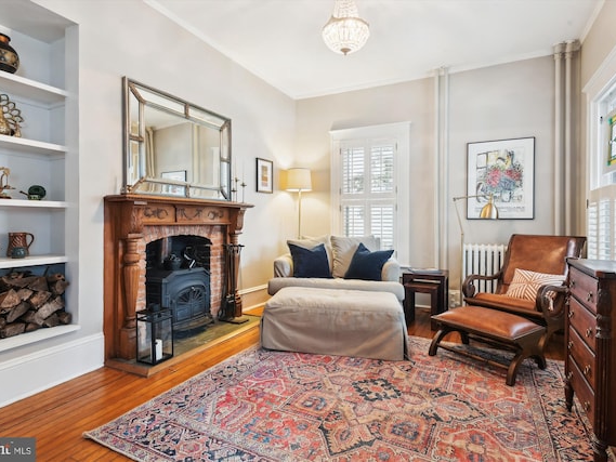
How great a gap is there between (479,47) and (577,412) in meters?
3.54

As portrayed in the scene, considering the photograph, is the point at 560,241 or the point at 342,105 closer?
the point at 560,241

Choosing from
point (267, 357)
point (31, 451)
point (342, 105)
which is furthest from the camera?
point (342, 105)

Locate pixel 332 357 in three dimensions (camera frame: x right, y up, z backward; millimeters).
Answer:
(200, -1023, -2824)

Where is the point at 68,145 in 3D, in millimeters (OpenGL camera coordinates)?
(-1743, 622, -2544)

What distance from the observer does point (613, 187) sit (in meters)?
2.72

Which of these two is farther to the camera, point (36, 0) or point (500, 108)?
point (500, 108)

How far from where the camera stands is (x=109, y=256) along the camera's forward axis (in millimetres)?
2698

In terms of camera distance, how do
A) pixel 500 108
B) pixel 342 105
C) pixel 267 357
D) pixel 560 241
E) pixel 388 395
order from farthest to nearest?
pixel 342 105 > pixel 500 108 > pixel 560 241 > pixel 267 357 > pixel 388 395

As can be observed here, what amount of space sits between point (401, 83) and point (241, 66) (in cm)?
206

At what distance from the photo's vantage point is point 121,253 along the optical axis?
2.74 m

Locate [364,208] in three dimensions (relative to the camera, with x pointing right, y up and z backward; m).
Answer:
(0.77, 0.31, -4.82)

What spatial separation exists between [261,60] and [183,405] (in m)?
3.65

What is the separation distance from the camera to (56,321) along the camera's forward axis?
2479 mm

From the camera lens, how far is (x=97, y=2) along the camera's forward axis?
2601 mm

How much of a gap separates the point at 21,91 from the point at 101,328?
1.77 metres

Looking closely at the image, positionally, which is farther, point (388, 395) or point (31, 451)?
point (388, 395)

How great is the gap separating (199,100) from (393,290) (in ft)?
8.88

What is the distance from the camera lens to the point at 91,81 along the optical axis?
2570mm

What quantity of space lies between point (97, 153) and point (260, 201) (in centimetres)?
216

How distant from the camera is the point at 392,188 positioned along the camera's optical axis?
15.3ft

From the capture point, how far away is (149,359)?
263 cm

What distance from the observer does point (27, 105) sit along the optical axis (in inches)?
101
